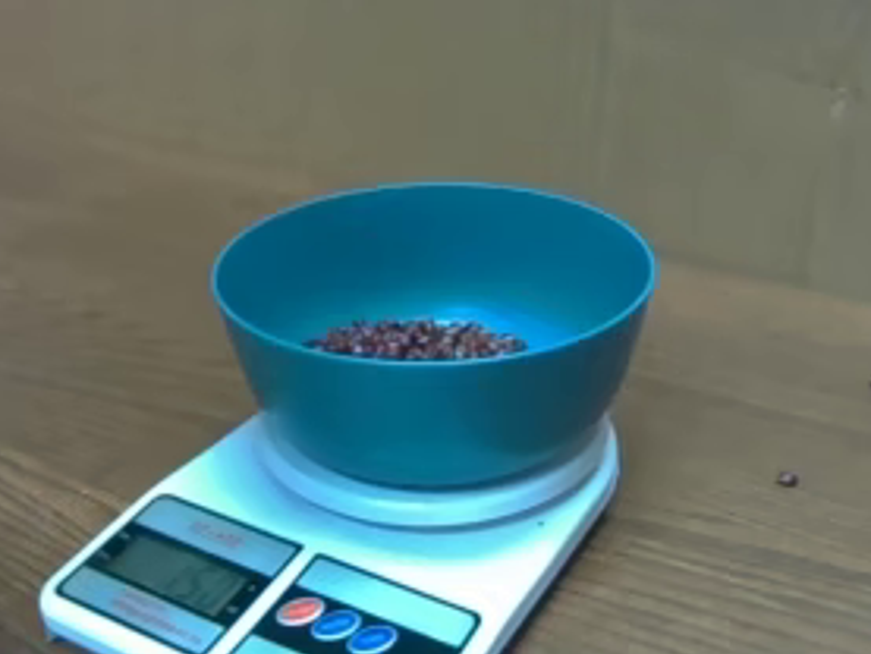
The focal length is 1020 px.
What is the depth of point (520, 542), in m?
0.37
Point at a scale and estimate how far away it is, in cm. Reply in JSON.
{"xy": [309, 592], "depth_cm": 35.0}
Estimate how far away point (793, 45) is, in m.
0.59
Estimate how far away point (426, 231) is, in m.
0.47
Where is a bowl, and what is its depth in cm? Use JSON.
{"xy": [517, 259], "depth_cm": 46.6}
